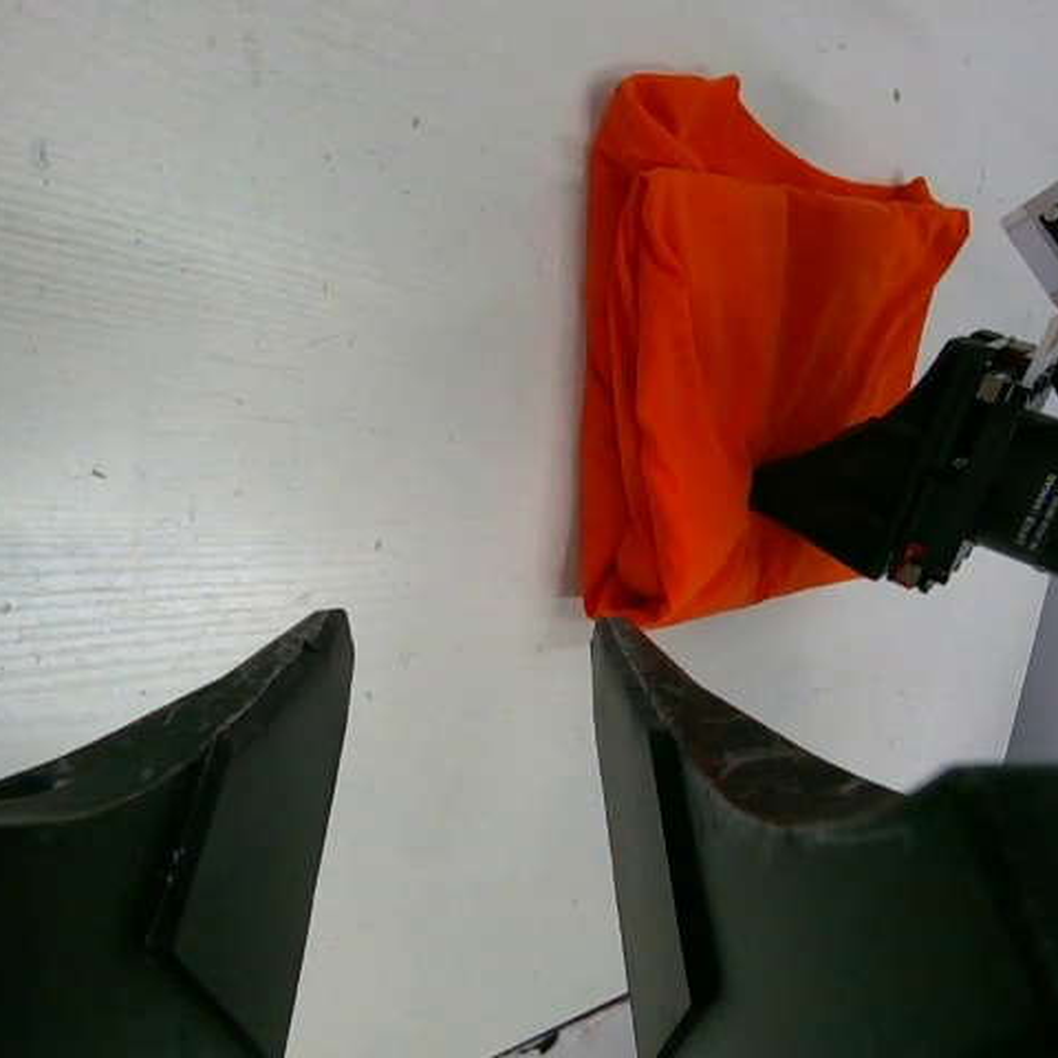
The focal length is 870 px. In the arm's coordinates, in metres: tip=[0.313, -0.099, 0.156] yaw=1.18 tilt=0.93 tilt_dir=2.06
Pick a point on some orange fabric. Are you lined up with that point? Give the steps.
Orange fabric: pixel (759, 292)
Where the gripper would land if lowered vertically: (175, 514)
Gap right in the image ≈ 0.237 m
Gap up in the image ≈ 0.071 m
Image right, in the arm's axes = (cos(yaw), sin(yaw)) = (cos(1.18), sin(1.18)) = (0.381, 0.925)
Image up, in the arm's axes = (-sin(yaw), cos(yaw)) = (-0.925, 0.381)
Move = gap right × image right + gap up × image up = 0.237 × (0.381, 0.925) + 0.071 × (-0.925, 0.381) = (0.025, 0.246) m
Goal = tip + move = (0.313, -0.099) + (0.025, 0.246) = (0.338, 0.147) m
Length of the move = √(0.025² + 0.246²) = 0.247 m
Lined up (within 0.02 m)? 0.247 ≥ 0.02, so no
